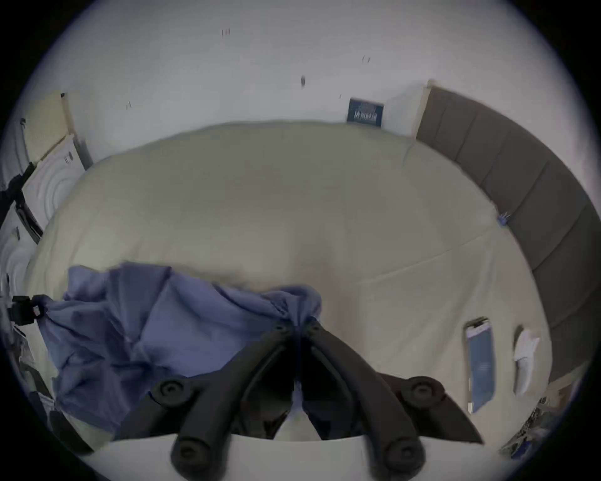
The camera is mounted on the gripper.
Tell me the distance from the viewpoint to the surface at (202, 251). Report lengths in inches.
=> 8.9 in
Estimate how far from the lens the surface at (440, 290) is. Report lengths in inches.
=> 7.8 in
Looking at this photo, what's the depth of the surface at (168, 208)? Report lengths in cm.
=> 28.0 cm
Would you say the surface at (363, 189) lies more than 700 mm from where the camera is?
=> no
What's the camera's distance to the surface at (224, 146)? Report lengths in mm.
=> 466 mm
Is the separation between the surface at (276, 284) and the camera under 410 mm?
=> yes
